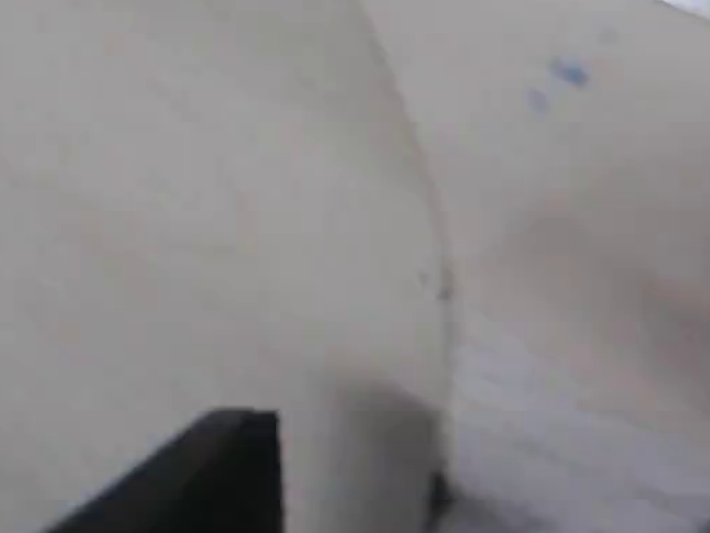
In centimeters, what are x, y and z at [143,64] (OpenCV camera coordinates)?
(-2.3, -2.3, 14.5)

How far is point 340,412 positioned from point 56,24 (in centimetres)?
5.5

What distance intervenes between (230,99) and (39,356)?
40 mm

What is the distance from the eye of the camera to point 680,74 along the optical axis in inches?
4.65

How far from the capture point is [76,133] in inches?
5.89

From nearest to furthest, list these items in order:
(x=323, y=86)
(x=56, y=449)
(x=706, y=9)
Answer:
(x=706, y=9) < (x=323, y=86) < (x=56, y=449)

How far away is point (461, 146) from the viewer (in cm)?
12.8

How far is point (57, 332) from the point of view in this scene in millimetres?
155

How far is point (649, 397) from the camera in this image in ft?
0.398

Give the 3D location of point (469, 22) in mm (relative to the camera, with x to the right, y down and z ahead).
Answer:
(12, -25, 127)

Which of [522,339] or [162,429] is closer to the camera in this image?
[522,339]

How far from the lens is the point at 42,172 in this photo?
0.153m

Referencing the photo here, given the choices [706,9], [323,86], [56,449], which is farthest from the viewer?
[56,449]

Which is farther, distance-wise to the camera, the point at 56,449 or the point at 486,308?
the point at 56,449

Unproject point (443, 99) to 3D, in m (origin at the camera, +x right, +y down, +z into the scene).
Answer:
(0.009, -0.017, 0.129)

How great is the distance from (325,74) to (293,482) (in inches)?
1.81

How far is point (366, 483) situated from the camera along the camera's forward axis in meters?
0.140

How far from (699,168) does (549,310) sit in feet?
0.070

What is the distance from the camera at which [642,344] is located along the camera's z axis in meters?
0.122

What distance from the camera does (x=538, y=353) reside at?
126 mm

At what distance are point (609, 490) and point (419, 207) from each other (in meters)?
0.036

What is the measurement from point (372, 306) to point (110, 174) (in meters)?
0.035
